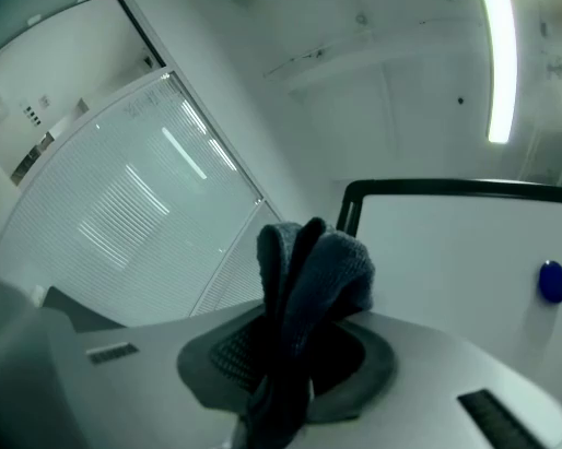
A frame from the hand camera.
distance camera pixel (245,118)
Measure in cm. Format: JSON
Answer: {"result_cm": 128}
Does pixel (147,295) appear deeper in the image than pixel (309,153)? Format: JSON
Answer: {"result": false}
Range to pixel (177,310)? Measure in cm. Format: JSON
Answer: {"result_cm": 99}
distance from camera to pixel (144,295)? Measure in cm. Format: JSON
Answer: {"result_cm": 82}
